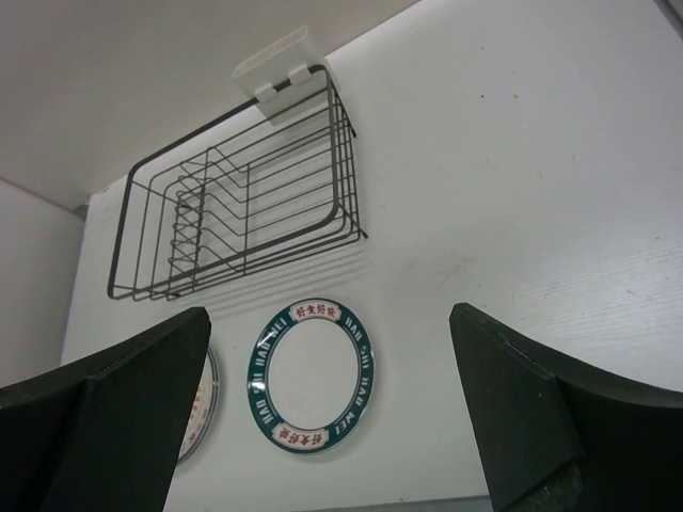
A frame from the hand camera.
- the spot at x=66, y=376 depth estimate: 9 cm.
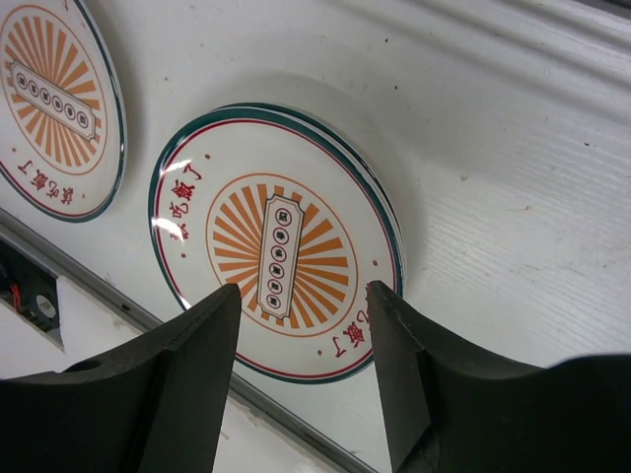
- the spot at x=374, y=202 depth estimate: 20 cm.
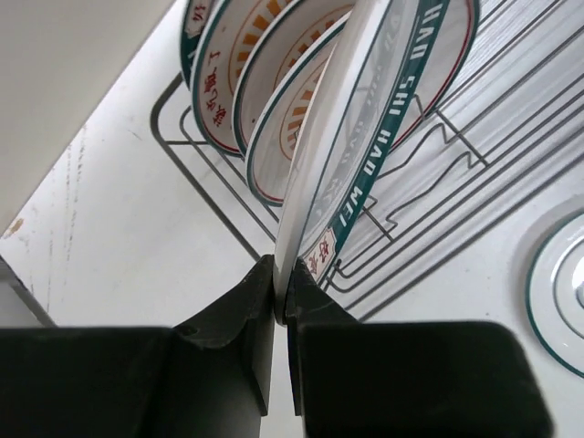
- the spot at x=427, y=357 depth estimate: 3 cm.
